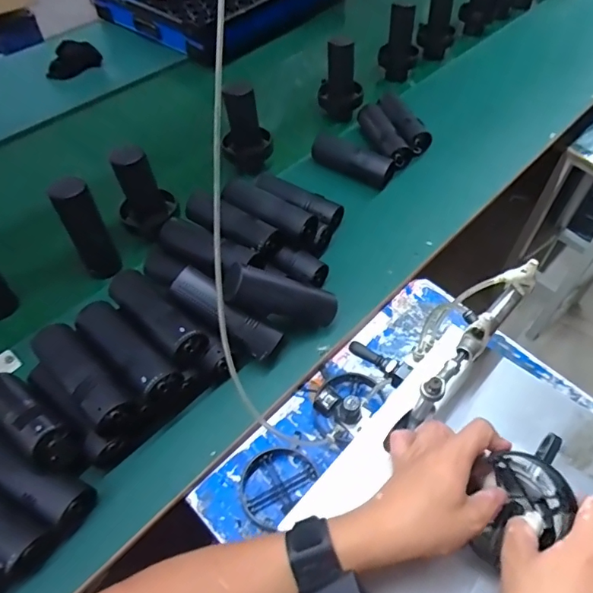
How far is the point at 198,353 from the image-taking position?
2.033 ft

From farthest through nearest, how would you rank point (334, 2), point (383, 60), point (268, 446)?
point (334, 2) > point (383, 60) > point (268, 446)

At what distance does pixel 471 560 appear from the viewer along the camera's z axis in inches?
15.55

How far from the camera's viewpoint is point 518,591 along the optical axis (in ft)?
1.072

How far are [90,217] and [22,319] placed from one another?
0.206 metres

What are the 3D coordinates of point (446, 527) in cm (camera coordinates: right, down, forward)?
(11.5, 17.6, 34.9)

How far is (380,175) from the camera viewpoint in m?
0.899

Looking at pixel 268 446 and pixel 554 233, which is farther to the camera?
pixel 554 233

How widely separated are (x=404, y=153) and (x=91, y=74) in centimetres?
83.0

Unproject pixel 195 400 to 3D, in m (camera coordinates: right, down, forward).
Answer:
(-0.138, 0.143, 0.642)

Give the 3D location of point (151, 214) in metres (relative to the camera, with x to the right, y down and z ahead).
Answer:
(-0.253, -0.144, 0.835)

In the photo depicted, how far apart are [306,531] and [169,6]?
1.615 metres

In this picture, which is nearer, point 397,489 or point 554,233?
point 397,489

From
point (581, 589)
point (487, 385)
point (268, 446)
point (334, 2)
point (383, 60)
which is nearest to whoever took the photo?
point (581, 589)

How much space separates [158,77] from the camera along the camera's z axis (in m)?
1.308

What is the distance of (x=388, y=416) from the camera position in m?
0.477

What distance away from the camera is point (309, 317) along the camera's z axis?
0.688 m

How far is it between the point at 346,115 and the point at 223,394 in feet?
2.422

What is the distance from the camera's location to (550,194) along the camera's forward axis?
1282mm

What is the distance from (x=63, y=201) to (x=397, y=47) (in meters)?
0.868

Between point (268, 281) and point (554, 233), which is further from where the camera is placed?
point (554, 233)

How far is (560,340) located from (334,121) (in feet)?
3.612

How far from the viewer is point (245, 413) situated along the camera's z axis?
623mm
